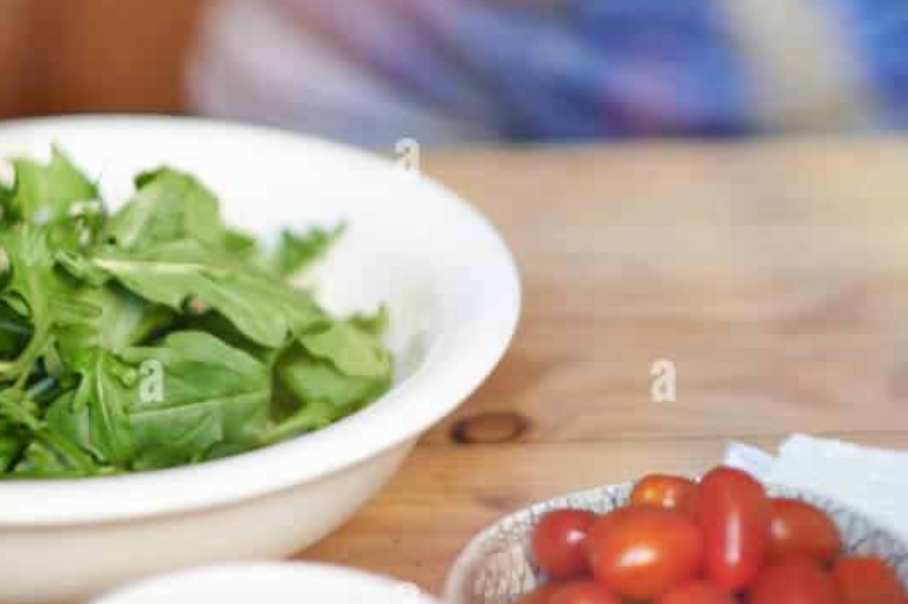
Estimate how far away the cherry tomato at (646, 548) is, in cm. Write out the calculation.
Opposite edges: (587, 556), (703, 555)
True size ≈ 2.7 cm
Size in pixels = sqrt((703 - 587)^2 + (556 - 555)^2) = 116 px
Focal length ≈ 1900 px
Depth = focal length * true size / size in pixels = 1900 * 2.7 / 116 = 44.2 cm
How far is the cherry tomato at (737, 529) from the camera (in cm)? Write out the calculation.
Opposite edges: (732, 468), (732, 592)
True size ≈ 2.9 cm
Size in pixels = 592 - 468 = 124 px
Depth = focal length * true size / size in pixels = 1900 * 2.9 / 124 = 44.4 cm
